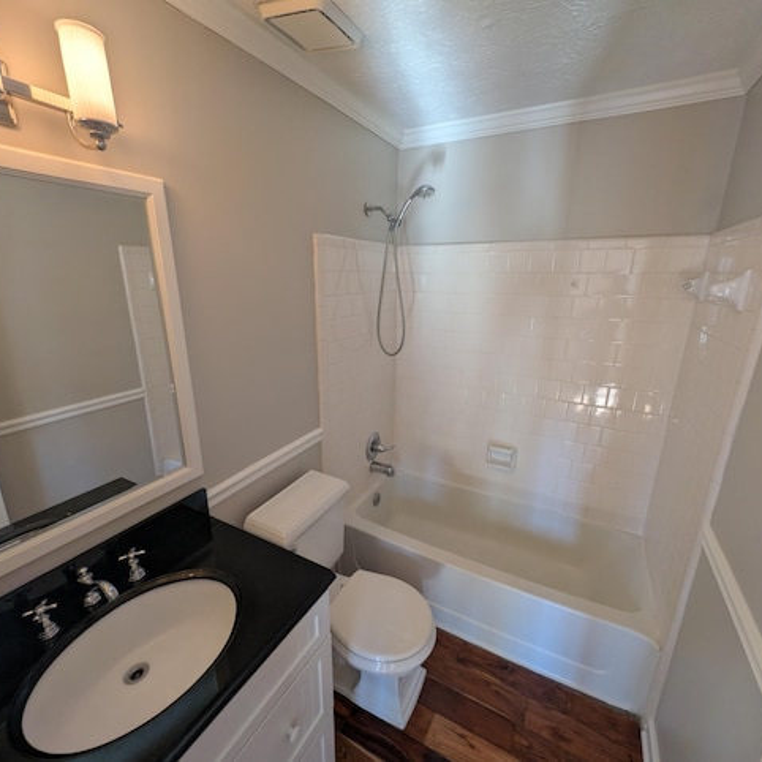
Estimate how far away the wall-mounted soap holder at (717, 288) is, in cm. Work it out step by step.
Edge pixels: (682, 286), (750, 286)
Real size ~ 23.0 cm
Size in the image = 750 - 682 = 68 px
Focal length ~ 370 px
Depth = focal length * real size / size in the image = 370 * 23.0 / 68 = 125.1 cm
